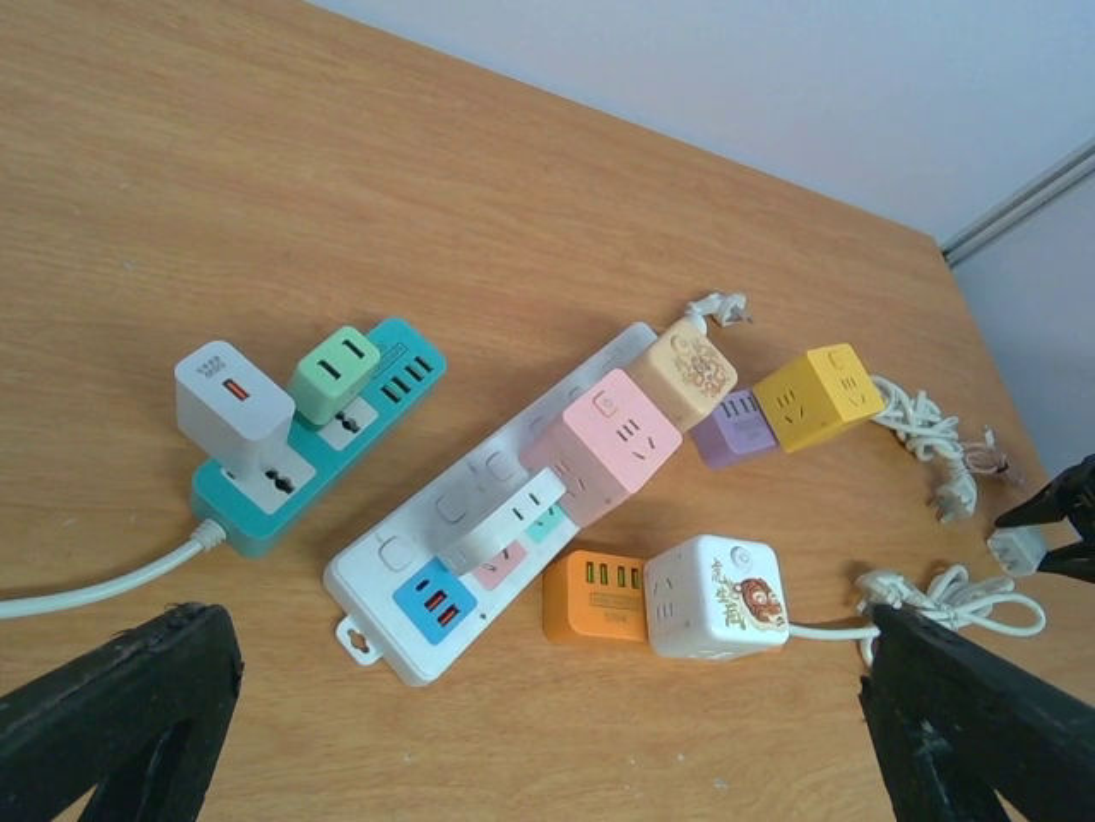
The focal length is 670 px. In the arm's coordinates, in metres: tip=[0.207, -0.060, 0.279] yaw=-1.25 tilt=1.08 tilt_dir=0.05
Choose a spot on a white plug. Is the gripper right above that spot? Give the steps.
White plug: pixel (233, 410)
Where the gripper would land: (274, 759)
Gap right in the image ≈ -0.055 m
Gap up in the image ≈ 0.128 m
Image right, in the arm's axes = (cos(yaw), sin(yaw)) = (cos(-1.25), sin(-1.25)) = (0.315, -0.949)
Image up, in the arm's axes = (-sin(yaw), cos(yaw)) = (0.949, 0.315)
Move = gap right × image right + gap up × image up = -0.055 × (0.315, -0.949) + 0.128 × (0.949, 0.315) = (0.104, 0.093) m
Goal = tip + move = (0.207, -0.060) + (0.104, 0.093) = (0.311, 0.033) m
Distance to move = √(0.104² + 0.093²) = 0.140 m
Lined up (within 0.02 m)? 0.140 ≥ 0.02, so no
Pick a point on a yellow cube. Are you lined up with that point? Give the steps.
Yellow cube: pixel (823, 393)
Where the gripper would land: (274, 759)
Gap right in the image ≈ 0.308 m
Gap up in the image ≈ 0.241 m
Image right, in the arm's axes = (cos(yaw), sin(yaw)) = (cos(-1.25), sin(-1.25)) = (0.315, -0.949)
Image up, in the arm's axes = (-sin(yaw), cos(yaw)) = (0.949, 0.315)
Move = gap right × image right + gap up × image up = 0.308 × (0.315, -0.949) + 0.241 × (0.949, 0.315) = (0.326, -0.216) m
Goal = tip + move = (0.207, -0.060) + (0.326, -0.216) = (0.533, -0.276) m
Distance to move = √(0.326² + (-0.216)²) = 0.391 m
Lined up (within 0.02 m)? 0.391 ≥ 0.02, so no
